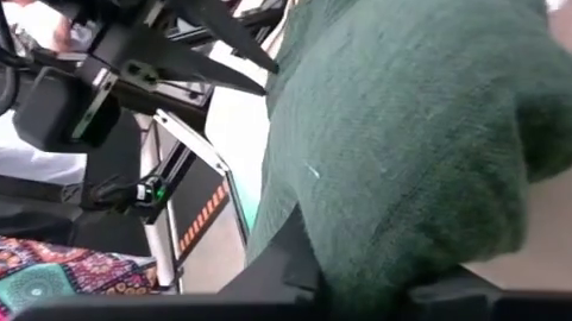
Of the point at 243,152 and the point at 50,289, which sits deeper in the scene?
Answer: the point at 50,289
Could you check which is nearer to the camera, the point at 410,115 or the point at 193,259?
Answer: the point at 410,115
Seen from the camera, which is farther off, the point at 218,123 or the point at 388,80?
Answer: the point at 218,123
